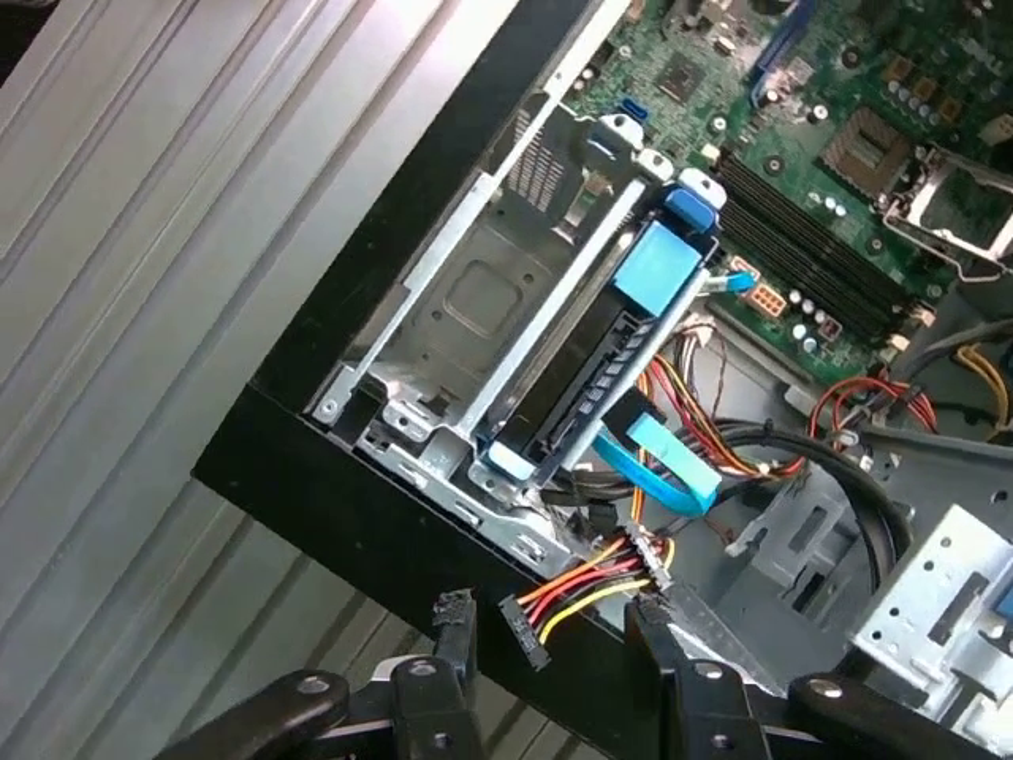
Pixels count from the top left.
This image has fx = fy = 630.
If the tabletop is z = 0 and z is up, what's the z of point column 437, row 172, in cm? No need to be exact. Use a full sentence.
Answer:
Relative to the tabletop, the height of point column 437, row 172 is 17 cm.
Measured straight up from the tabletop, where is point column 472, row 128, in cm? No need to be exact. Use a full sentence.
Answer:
Point column 472, row 128 is 17 cm above the tabletop.
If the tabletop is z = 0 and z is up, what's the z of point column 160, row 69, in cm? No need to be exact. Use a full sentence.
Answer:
Point column 160, row 69 is 0 cm above the tabletop.
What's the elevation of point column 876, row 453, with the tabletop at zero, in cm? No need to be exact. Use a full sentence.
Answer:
Measured up from the tabletop, point column 876, row 453 is at 5 cm.
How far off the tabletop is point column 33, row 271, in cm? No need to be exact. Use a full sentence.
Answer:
Point column 33, row 271 is 0 cm above the tabletop.
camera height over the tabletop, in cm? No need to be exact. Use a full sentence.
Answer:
The lens's height over the tabletop is 37 cm.
